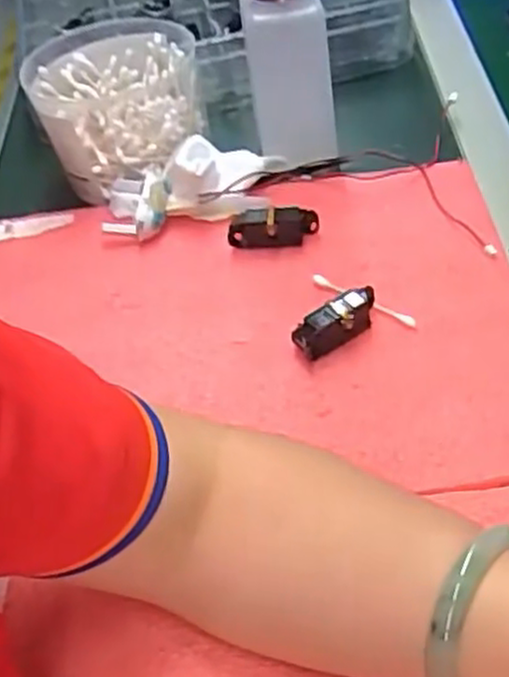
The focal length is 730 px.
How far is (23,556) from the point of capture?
0.26 metres

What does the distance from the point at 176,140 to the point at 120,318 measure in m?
0.14

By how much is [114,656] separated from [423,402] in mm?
195

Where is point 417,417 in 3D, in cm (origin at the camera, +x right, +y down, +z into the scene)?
(8.4, 4.1, 37.1)

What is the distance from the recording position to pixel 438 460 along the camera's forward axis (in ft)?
1.15

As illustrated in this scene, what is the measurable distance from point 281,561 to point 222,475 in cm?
4.2

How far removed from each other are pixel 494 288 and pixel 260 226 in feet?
0.49

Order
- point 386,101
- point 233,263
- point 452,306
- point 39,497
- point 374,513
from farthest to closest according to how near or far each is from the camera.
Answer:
point 386,101 → point 233,263 → point 452,306 → point 374,513 → point 39,497

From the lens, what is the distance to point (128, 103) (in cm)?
54.5

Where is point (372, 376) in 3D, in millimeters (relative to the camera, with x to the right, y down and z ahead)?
(64, 21, 397)

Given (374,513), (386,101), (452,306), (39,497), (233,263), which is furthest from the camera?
(386,101)

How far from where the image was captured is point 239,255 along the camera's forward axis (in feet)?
1.59

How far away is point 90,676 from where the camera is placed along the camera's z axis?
11.90 inches

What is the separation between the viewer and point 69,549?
260 millimetres

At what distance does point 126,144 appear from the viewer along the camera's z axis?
0.53 metres

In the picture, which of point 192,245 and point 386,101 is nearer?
point 192,245

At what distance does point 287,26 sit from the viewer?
0.49 metres

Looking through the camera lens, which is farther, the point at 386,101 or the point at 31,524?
the point at 386,101

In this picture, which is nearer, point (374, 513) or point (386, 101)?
point (374, 513)

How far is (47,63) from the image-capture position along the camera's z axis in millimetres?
569

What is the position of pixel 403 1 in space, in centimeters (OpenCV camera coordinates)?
(11.7, -25.2, 60.1)

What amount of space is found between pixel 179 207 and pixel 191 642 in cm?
29.6

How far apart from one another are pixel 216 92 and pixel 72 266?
21.1 centimetres
